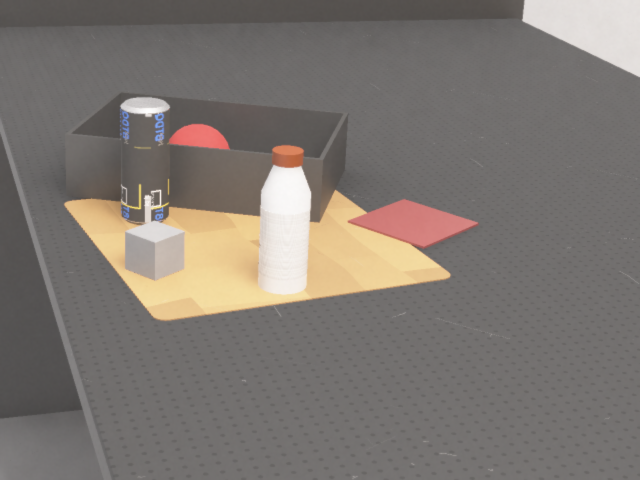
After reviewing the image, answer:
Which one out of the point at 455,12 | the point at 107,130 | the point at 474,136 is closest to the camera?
the point at 107,130

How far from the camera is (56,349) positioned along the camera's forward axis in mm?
2554

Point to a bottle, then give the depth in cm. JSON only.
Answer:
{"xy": [284, 224], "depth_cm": 123.1}

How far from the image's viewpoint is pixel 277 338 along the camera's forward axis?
1.17 m

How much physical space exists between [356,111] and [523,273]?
0.61 meters

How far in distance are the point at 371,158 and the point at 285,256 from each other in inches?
18.45

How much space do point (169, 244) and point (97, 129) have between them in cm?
34.0

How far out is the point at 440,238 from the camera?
4.641ft

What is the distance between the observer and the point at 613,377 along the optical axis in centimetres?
113.0

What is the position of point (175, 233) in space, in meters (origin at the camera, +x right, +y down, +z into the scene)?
(-0.145, -0.007, 1.280)

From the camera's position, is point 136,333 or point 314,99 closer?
point 136,333

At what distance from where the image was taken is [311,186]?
1434 millimetres

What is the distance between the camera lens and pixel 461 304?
49.63 inches

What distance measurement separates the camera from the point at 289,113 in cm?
161.2

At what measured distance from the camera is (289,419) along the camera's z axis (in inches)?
40.62

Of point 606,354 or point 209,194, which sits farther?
point 209,194

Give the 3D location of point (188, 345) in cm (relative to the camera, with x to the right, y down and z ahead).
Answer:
(-11.8, 9.5, 114.6)

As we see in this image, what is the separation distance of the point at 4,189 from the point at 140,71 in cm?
49.9

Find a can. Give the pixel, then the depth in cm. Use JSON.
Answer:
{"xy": [145, 160], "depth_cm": 138.1}
